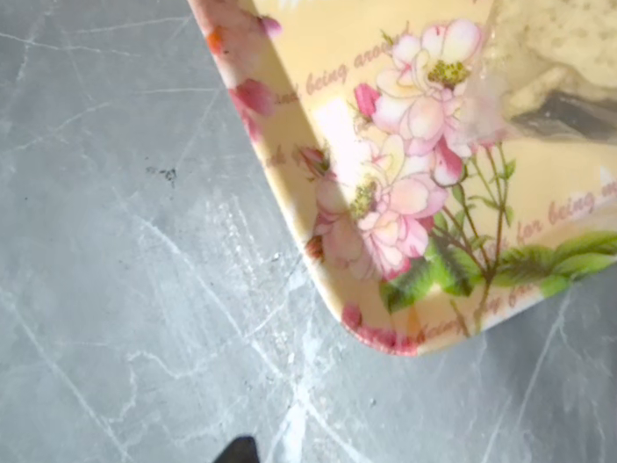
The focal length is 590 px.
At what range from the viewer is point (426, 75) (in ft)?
0.486

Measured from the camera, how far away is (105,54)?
185 mm

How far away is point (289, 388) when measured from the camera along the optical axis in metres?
0.174

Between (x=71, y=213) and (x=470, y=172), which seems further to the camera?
(x=71, y=213)

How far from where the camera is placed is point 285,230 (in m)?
0.170

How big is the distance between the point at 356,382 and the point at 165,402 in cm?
5.5

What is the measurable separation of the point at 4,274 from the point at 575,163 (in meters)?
0.167

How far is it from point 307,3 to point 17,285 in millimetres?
115

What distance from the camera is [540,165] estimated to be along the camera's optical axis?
0.459 ft

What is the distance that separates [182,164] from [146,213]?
17mm

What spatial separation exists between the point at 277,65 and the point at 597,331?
106 mm

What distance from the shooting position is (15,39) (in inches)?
7.70

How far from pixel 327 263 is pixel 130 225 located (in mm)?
66

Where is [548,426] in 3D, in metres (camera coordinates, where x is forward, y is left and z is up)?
(0.149, -0.062, -0.046)

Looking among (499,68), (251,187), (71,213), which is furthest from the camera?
(71,213)

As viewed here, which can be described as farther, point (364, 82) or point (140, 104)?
point (140, 104)

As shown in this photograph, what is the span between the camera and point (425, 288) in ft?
0.505

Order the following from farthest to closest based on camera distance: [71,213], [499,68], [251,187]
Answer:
[71,213] > [251,187] > [499,68]

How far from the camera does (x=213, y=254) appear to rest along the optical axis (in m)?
0.178

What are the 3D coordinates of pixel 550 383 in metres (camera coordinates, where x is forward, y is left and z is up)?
(0.148, -0.062, -0.036)

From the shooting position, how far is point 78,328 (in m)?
0.195

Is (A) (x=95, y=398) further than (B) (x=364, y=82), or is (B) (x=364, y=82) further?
(A) (x=95, y=398)

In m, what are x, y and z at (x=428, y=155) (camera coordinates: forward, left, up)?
(0.150, -0.031, 0.019)
